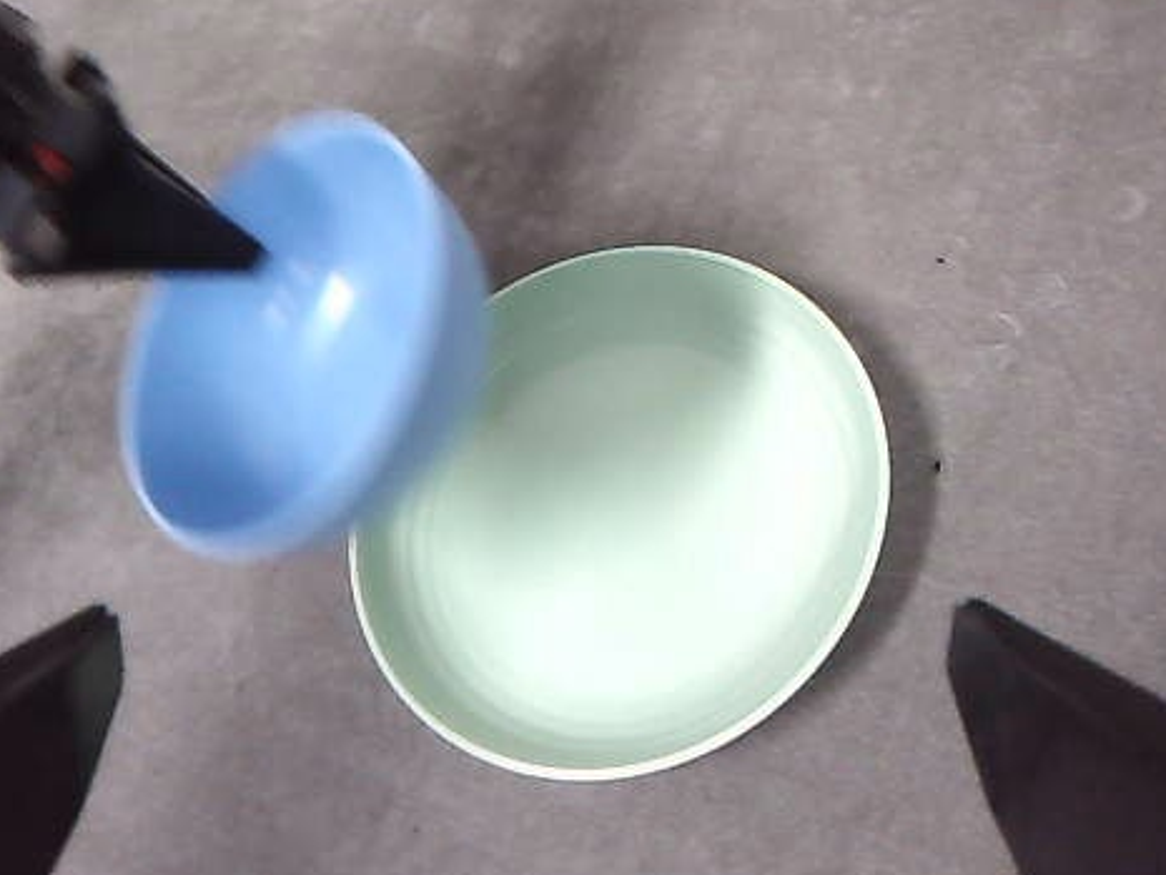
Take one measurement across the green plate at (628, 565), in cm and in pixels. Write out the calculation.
Real span ≈ 19.3 cm
Opposite edges: (494, 764), (777, 279)
Span in pixels = √((777 - 494)² + (764 - 279)²) = 562 px
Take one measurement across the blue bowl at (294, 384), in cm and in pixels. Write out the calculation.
Real span ≈ 14.4 cm
Opposite edges: (173, 537), (429, 178)
Span in pixels = √((429 - 173)² + (537 - 178)²) = 441 px
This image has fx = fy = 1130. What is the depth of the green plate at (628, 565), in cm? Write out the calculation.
Distance from the camera = focal length × real span / span in pixels = 1130 × 19.3 / 562 = 38.8 cm
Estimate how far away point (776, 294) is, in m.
0.404
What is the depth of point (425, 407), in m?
0.337
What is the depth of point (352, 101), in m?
0.585
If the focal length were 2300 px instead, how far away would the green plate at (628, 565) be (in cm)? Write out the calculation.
Distance from the camera = focal length × real span / span in pixels = 2300 × 19.3 / 562 = 79.0 cm
